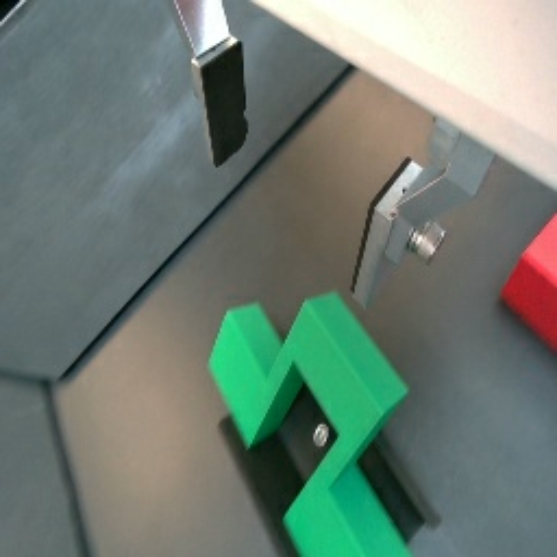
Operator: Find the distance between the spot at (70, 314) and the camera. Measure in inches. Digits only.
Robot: 13
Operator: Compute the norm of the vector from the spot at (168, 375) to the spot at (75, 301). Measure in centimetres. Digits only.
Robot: 11
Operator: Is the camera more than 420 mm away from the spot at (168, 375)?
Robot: no
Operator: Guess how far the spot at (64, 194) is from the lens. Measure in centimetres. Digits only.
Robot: 32
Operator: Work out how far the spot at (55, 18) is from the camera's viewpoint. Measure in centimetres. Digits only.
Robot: 30
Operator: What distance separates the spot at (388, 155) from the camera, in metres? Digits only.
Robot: 0.31
